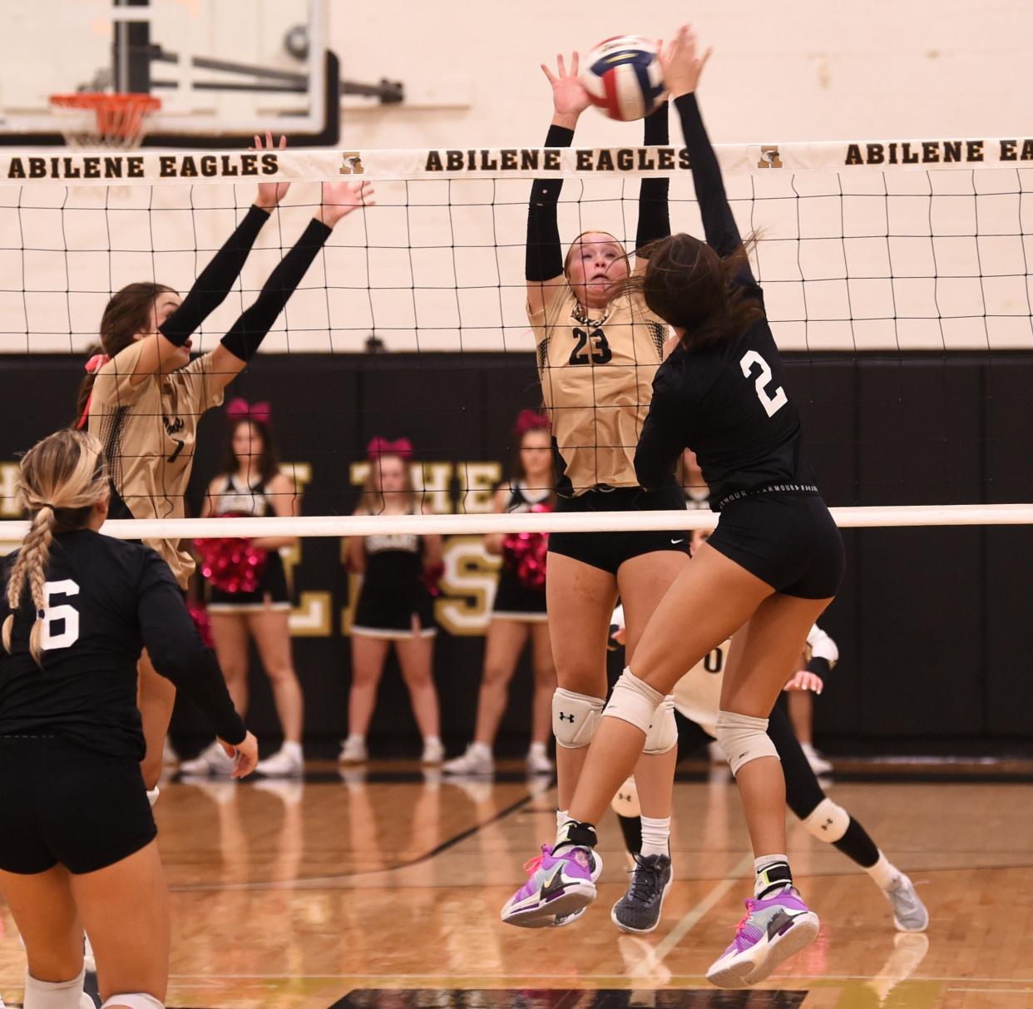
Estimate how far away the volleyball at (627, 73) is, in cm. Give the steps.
Edges: (579, 78), (663, 78)
True size ≈ 26.8 cm
Size in pixels = 663 − 579 = 84 px
Focal length ≈ 3210 px
Depth = focal length × true size ÷ size in pixels = 3210 × 26.8 ÷ 84 = 1024.1 cm
